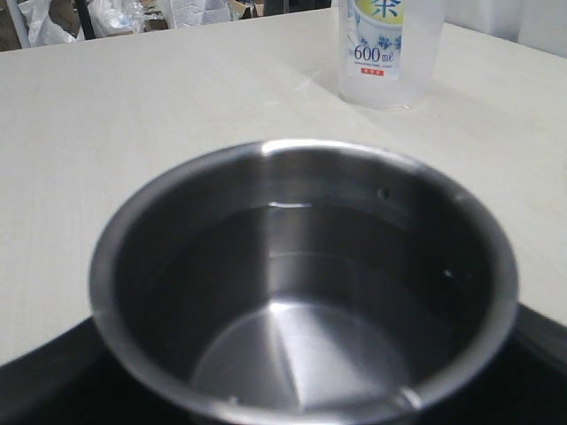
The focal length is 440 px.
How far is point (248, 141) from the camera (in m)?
0.30
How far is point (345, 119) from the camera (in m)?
0.32
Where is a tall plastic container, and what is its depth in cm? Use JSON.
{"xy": [388, 37], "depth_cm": 30.2}
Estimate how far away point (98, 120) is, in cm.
33.1
